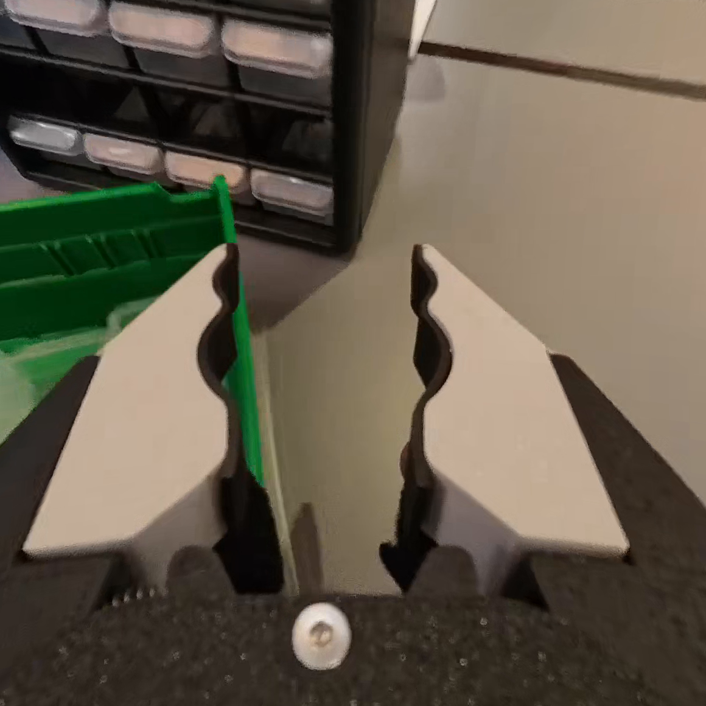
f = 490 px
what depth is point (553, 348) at 318 millimetres.
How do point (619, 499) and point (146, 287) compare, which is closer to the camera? Point (619, 499).
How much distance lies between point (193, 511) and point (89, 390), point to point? 31 millimetres.
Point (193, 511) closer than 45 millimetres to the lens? No.
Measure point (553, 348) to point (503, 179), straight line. 147 millimetres.
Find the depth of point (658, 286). 341 millimetres.
